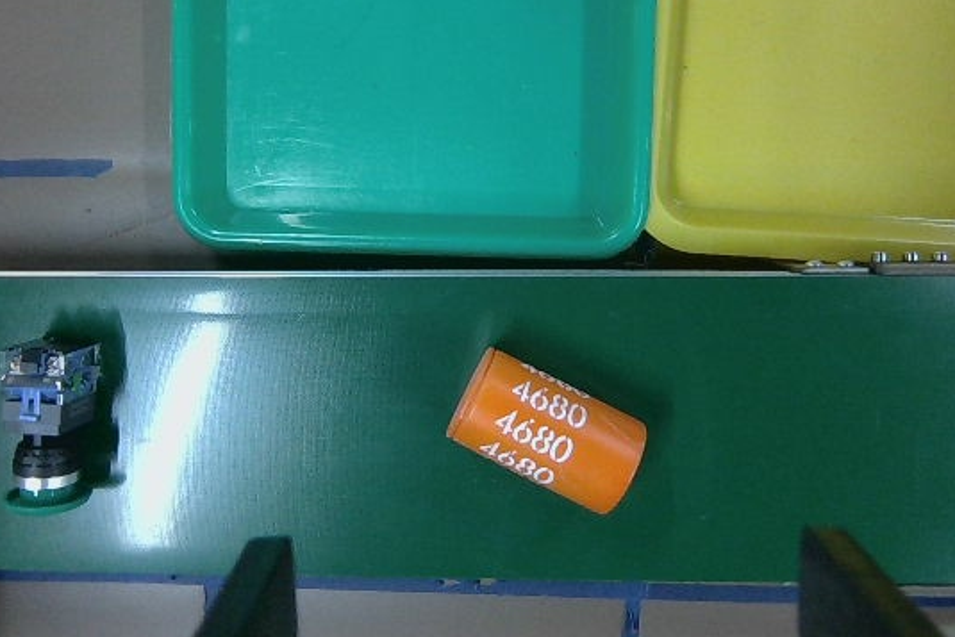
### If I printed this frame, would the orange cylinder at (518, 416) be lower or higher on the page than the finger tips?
In the frame, the orange cylinder at (518, 416) appears higher than the finger tips.

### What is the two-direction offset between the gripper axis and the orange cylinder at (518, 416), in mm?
It's 5 mm right and 41 mm down.

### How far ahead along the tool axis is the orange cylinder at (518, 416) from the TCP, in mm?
Around 212 mm forward.

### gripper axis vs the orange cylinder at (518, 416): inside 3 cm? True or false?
False.

